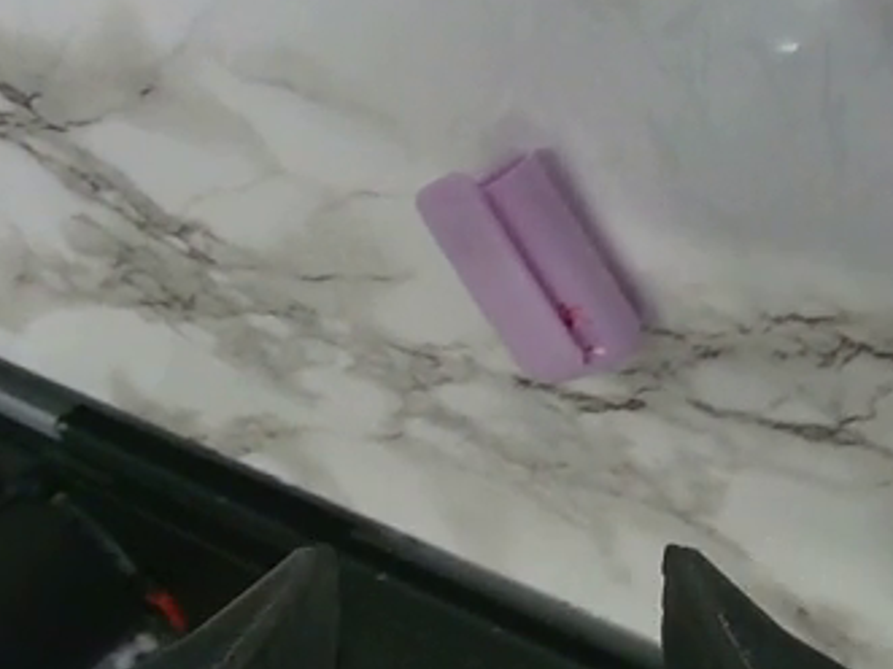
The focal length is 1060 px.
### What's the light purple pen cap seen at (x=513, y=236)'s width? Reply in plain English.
I'd put it at 2.3 cm.

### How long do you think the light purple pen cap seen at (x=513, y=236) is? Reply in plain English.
3.7 cm or so.

